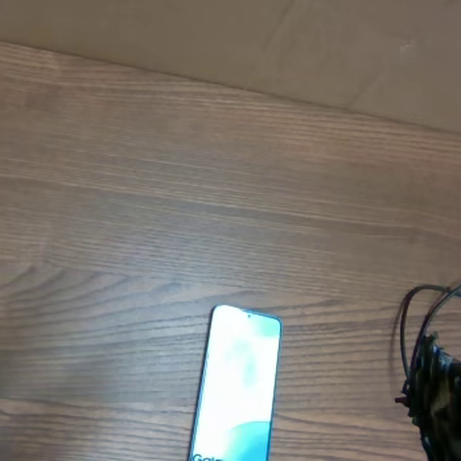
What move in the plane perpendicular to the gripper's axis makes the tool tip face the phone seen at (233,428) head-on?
Right by 5.1 cm, down by 28.2 cm

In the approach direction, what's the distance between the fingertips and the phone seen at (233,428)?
~20.9 cm

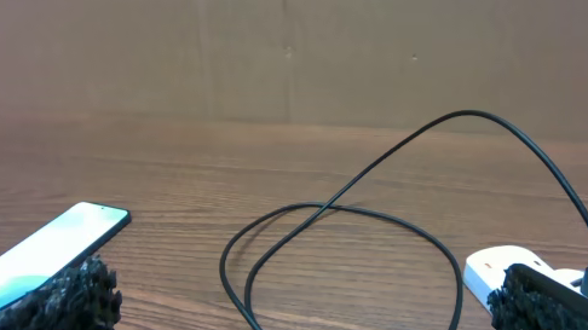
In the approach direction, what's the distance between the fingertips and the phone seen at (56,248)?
~22.2 cm

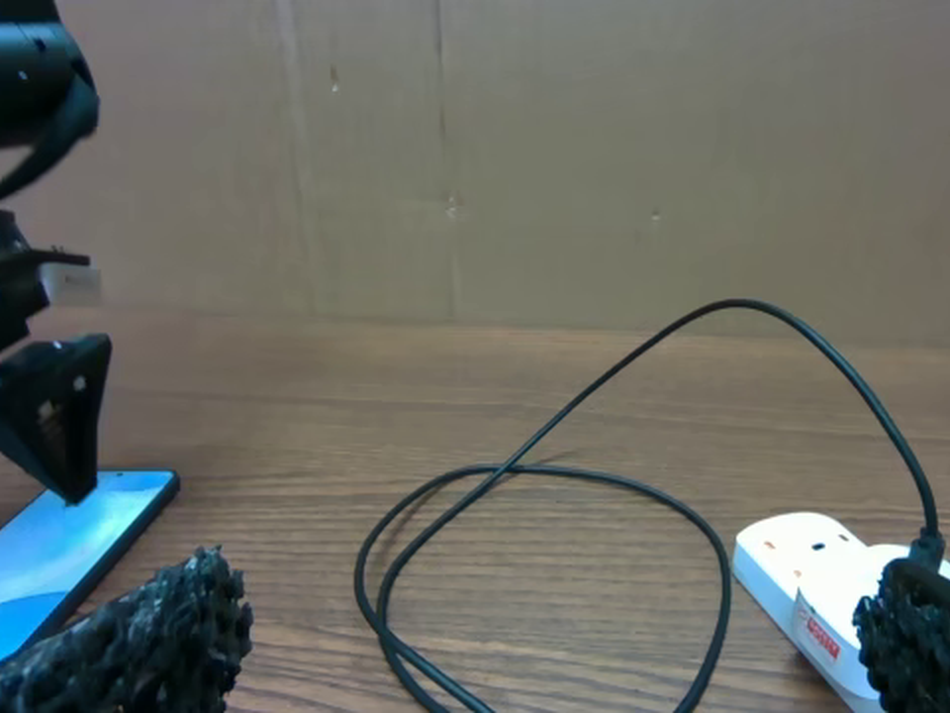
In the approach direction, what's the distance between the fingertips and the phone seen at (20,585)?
~17.1 cm

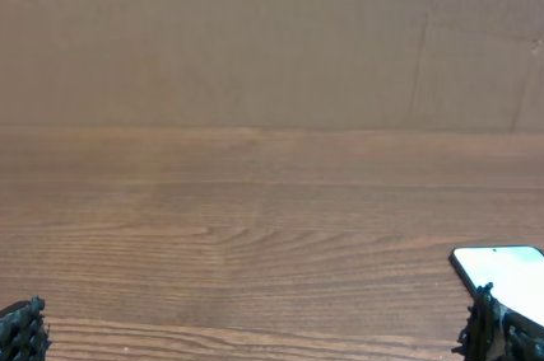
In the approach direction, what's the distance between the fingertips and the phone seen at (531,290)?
~17.1 cm

